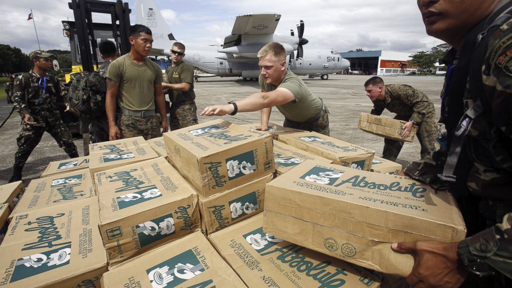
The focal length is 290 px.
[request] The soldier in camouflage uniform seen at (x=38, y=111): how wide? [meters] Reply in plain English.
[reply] It's about 0.51 metres across.
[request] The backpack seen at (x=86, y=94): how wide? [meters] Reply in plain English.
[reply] It's about 0.41 metres across.
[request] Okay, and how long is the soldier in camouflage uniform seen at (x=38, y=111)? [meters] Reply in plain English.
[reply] It's 1.62 metres long.
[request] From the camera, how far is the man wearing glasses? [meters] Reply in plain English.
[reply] Roughly 3.87 metres from the viewpoint.
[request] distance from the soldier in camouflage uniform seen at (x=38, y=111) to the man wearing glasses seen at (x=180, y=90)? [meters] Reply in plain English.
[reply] It's about 1.71 metres.
